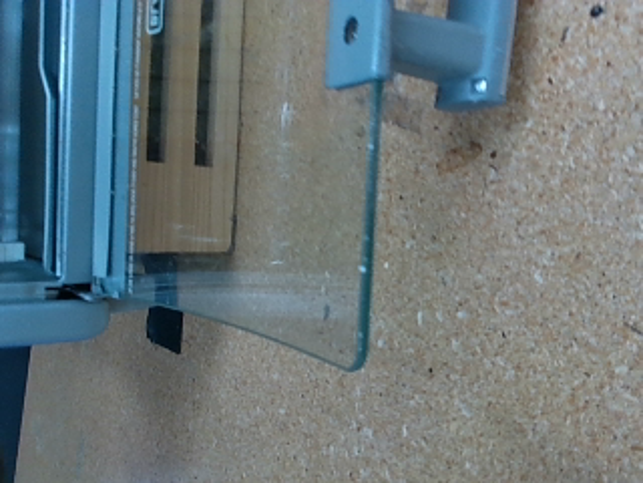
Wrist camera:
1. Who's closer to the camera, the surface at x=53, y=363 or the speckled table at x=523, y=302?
The speckled table at x=523, y=302
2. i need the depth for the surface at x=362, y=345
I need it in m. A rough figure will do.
Approximately 0.15 m
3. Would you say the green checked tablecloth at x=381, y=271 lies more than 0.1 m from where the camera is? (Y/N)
Can't see any green checked tablecloth
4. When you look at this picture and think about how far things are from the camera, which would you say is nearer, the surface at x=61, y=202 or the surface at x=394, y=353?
The surface at x=394, y=353
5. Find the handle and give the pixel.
x=426, y=47
